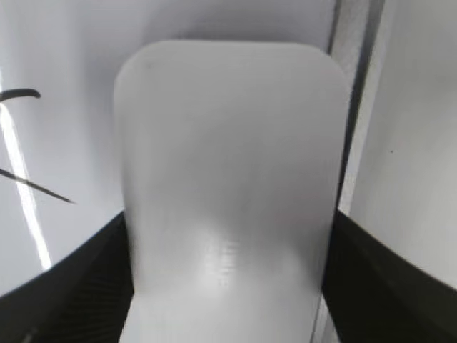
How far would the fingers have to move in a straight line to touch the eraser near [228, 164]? About 39 millimetres
